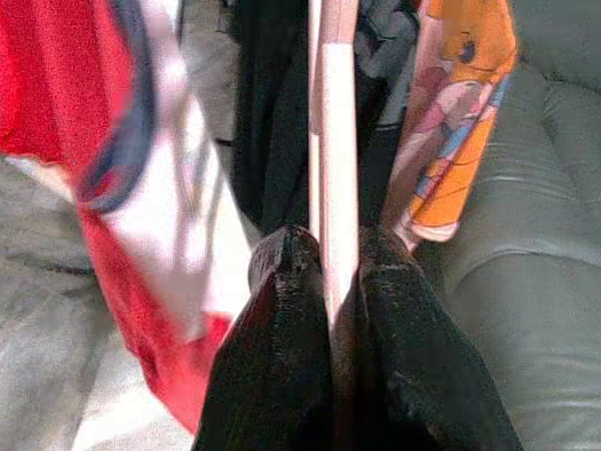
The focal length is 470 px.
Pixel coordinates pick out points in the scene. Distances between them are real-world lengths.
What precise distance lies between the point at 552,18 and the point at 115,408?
3.814 feet

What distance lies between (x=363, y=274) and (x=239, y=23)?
32.58 inches

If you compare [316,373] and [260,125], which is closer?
[316,373]

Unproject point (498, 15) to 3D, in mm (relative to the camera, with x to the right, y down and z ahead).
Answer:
(234, -248, 539)

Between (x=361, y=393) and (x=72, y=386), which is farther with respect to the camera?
(x=72, y=386)

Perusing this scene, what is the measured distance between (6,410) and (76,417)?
12.2cm

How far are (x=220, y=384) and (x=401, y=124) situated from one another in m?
0.597

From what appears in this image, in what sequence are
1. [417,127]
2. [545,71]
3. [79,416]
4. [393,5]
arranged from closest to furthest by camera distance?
[393,5], [417,127], [79,416], [545,71]

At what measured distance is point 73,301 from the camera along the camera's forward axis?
94.9 centimetres

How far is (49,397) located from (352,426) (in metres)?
0.952

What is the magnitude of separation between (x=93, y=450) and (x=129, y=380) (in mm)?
127

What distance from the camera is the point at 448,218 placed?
2.285 ft

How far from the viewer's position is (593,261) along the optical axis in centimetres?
69.0

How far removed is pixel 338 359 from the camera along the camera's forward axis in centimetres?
7.1

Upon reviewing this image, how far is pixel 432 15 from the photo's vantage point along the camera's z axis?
24.11 inches

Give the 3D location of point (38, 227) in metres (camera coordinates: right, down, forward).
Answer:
(-0.600, 0.004, 1.046)

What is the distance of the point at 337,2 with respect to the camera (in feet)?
0.277

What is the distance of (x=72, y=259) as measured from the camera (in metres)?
1.007

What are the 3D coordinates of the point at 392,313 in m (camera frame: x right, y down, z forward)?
(0.013, 0.013, 0.067)

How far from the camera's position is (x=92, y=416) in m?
0.842

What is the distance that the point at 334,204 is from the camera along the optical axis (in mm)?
82

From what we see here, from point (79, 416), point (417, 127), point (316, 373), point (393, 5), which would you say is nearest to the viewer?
point (316, 373)

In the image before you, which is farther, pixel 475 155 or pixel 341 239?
pixel 475 155
